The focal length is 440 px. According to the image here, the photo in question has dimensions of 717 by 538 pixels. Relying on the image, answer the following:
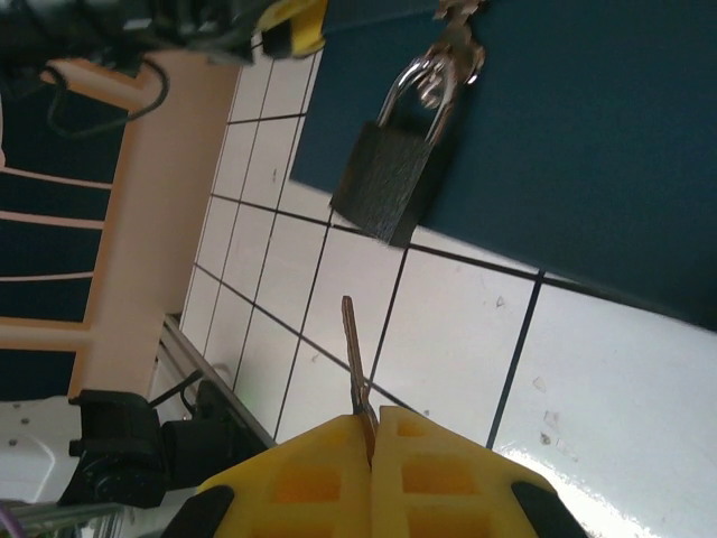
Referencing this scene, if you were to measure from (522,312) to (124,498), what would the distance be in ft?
1.122

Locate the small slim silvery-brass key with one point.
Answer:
(356,364)

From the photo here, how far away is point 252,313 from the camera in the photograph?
0.468m

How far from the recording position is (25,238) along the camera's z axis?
0.568m

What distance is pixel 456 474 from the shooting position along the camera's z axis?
7.0cm

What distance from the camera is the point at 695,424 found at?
16.8cm

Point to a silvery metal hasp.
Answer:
(454, 45)

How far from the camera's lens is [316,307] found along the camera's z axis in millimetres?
377

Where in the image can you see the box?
(583, 146)

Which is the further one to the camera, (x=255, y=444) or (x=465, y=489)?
(x=255, y=444)

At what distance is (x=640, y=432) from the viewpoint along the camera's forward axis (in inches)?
7.14

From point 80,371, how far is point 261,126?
0.450 m

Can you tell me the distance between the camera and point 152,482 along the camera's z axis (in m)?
0.362

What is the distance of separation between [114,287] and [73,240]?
8.6 cm

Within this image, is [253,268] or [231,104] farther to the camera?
[231,104]

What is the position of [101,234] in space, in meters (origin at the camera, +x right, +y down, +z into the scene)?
(-0.361, -0.055, 0.617)

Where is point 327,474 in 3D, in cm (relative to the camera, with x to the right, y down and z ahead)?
(-0.5, 3.2, 7.1)

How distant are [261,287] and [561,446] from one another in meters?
0.328

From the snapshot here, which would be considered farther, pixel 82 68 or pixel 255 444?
pixel 82 68

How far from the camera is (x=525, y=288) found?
0.230 meters

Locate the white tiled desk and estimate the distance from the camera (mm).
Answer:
[448,336], 265 mm
